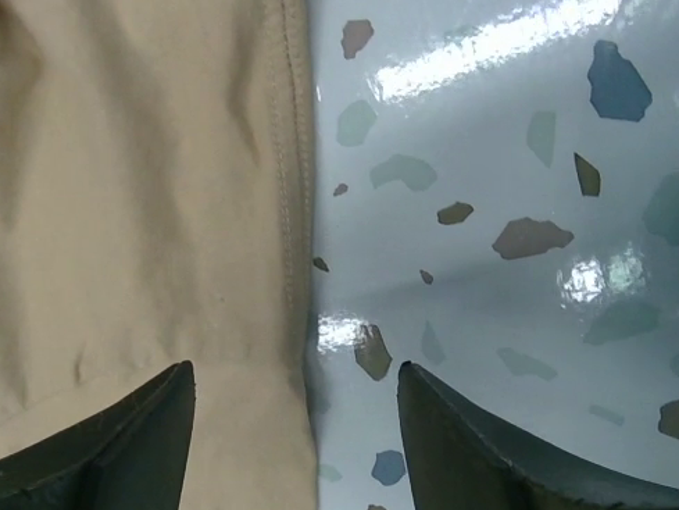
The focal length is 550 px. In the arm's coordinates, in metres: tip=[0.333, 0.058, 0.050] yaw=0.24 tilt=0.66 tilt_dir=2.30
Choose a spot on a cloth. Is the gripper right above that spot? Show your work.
Cloth: at (77, 143)
Going straight down, the gripper lands at: (338, 329)
Offset right in the image ~ -0.098 m
Offset up in the image ~ 0.061 m
Image right, in the arm's axes = (cos(yaw), sin(yaw)) = (cos(0.24), sin(0.24)) = (0.971, 0.238)
Image up, in the arm's axes = (-sin(yaw), cos(yaw)) = (-0.238, 0.971)
Move = offset right * image right + offset up * image up = -0.098 * (0.971, 0.238) + 0.061 * (-0.238, 0.971) = (-0.110, 0.036) m
Goal = tip + move = (0.333, 0.058) + (-0.110, 0.036) = (0.223, 0.094) m
Length of the move = sqrt((-0.110)**2 + 0.036**2) = 0.116 m
Lined up (within 0.02 m)? 0.116 >= 0.02, so no
